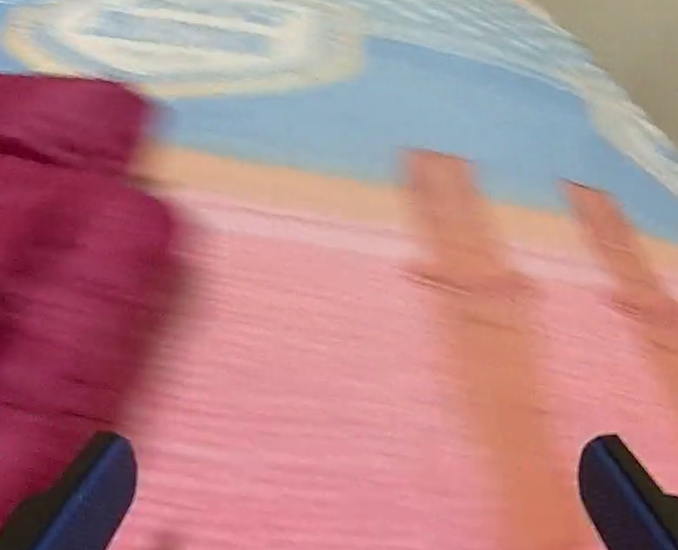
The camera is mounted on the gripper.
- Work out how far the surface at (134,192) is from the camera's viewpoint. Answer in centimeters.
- 19.8 cm.
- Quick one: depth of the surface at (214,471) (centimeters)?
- 15.7 cm.
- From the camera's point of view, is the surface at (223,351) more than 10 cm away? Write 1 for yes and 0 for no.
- 1
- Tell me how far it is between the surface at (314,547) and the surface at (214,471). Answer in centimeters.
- 3.9 cm.
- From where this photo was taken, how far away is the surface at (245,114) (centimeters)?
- 33.3 cm.
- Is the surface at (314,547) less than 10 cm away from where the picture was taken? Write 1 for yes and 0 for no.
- 0
